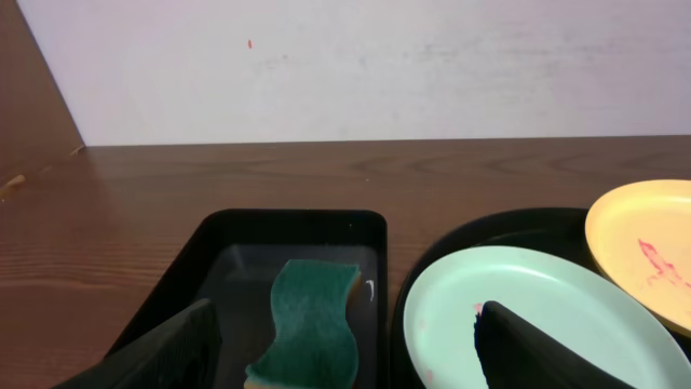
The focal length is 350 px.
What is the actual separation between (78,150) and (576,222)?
80.4cm

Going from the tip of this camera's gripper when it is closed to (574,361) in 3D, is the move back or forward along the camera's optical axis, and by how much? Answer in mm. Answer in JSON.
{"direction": "back", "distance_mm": 32}

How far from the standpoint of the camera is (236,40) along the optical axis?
527 millimetres

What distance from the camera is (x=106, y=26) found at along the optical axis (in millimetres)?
538

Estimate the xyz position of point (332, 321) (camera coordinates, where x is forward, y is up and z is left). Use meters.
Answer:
(0.259, -0.093, 0.012)

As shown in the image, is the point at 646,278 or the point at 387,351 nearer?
the point at 387,351

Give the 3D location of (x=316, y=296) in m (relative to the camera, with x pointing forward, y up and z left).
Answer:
(0.279, -0.081, 0.025)

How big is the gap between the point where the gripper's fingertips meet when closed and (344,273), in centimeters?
20.7

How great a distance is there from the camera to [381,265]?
337 millimetres

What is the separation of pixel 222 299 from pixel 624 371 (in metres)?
0.317

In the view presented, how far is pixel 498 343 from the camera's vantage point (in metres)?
0.084

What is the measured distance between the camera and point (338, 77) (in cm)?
55.0

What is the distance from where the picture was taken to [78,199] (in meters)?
0.494

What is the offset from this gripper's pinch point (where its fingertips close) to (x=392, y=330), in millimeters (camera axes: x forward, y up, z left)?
(177, -71, -36)

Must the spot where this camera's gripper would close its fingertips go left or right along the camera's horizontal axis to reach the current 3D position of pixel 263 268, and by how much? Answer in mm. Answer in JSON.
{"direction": "left", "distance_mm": 84}

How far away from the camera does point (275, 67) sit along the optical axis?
0.544 m

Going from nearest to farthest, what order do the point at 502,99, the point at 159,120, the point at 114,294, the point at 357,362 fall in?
the point at 357,362 < the point at 114,294 < the point at 502,99 < the point at 159,120

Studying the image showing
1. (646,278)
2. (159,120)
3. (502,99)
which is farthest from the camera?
(159,120)

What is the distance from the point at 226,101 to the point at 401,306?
18.04 inches

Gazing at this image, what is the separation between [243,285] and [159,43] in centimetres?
43.4

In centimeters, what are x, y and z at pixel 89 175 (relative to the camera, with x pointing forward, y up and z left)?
(55.7, 3.1, 41.6)

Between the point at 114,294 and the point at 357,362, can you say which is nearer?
the point at 357,362

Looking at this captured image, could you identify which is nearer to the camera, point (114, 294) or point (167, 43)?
point (114, 294)

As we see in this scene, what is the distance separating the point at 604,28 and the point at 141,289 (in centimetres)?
69.0

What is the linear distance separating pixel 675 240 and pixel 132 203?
2.041 ft

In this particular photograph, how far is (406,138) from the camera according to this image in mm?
610

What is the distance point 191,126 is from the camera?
2.031 feet
